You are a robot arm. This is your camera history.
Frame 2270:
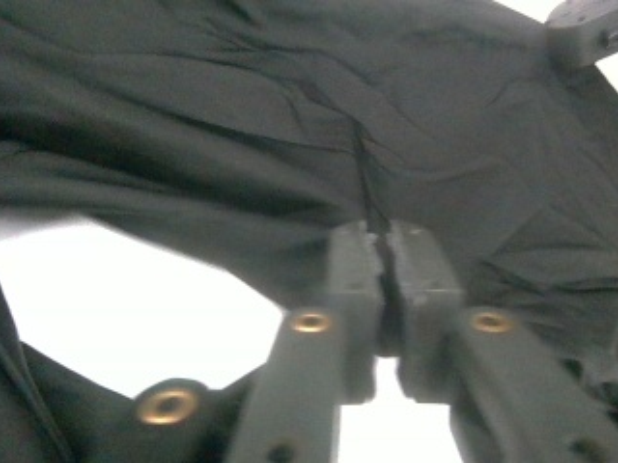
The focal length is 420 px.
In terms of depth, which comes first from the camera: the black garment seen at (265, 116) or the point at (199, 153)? The point at (199, 153).
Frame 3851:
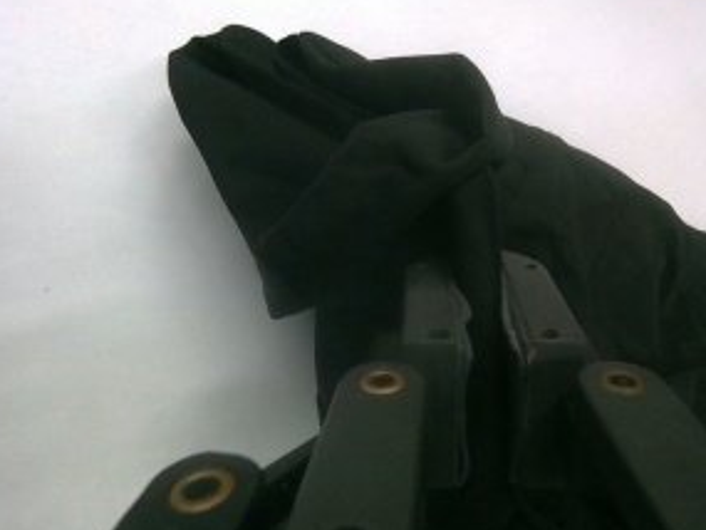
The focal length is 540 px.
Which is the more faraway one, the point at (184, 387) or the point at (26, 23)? The point at (26, 23).
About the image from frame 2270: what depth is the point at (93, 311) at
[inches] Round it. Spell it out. Four inches.
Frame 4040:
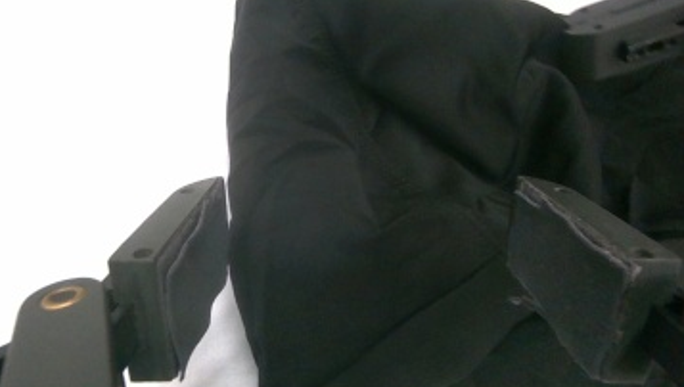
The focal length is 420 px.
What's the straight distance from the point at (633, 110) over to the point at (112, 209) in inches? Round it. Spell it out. Nine inches.
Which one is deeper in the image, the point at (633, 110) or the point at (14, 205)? The point at (633, 110).
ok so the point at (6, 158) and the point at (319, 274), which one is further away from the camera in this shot The point at (6, 158).
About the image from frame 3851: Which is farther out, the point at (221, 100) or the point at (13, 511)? The point at (221, 100).
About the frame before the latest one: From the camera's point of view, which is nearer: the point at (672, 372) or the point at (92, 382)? The point at (92, 382).
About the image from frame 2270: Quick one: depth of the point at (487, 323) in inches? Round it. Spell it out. Three inches.
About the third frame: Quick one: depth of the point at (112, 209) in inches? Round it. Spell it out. Six inches.
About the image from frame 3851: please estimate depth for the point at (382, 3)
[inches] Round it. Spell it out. Ten inches.
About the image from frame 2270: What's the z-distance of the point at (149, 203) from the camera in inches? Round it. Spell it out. Five inches.
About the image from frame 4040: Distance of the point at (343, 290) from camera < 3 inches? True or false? False.
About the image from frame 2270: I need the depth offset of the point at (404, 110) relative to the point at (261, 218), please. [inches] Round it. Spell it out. Two inches.
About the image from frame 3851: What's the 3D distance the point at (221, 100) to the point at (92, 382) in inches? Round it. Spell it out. Three inches.
